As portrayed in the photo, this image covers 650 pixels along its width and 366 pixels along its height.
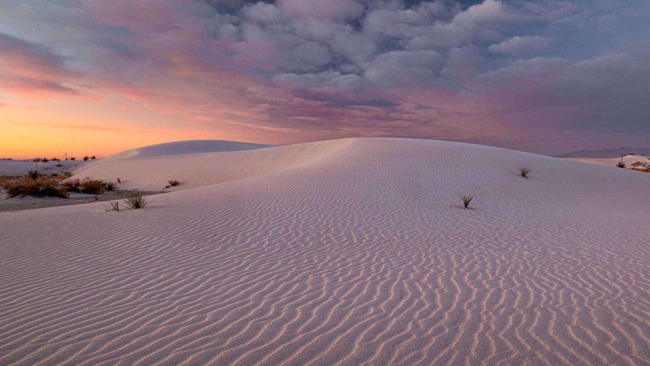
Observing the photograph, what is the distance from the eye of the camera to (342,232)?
8.36m

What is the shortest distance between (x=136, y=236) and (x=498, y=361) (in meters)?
7.06

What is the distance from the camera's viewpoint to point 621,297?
4.65 meters

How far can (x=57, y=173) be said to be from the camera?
41.3m

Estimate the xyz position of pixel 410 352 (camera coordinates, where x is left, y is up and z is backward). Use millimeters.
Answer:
(-789, -1563, -3203)

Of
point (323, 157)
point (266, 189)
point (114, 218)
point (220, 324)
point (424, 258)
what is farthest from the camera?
point (323, 157)

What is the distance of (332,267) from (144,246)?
373 centimetres

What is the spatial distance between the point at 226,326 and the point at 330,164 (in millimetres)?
15804

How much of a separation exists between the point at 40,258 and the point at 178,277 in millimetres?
2826

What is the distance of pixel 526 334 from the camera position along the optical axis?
3.56m

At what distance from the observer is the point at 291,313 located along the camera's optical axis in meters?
3.95

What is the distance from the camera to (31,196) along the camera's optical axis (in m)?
15.8

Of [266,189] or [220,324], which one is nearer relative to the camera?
[220,324]

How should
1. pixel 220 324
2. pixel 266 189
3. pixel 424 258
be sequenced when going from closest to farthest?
1. pixel 220 324
2. pixel 424 258
3. pixel 266 189

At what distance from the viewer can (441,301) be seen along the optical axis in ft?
14.5

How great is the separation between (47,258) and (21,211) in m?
6.49

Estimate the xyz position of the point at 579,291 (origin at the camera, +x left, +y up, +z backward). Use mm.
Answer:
(-3562, -1514, -4863)

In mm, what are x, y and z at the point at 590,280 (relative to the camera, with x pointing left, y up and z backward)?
(-4097, -1502, -5375)

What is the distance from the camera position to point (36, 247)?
6.64m

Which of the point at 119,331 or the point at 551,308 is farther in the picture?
the point at 551,308

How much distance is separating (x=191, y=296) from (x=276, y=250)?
242cm

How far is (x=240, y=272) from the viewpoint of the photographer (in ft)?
17.8

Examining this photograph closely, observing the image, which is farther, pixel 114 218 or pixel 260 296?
pixel 114 218
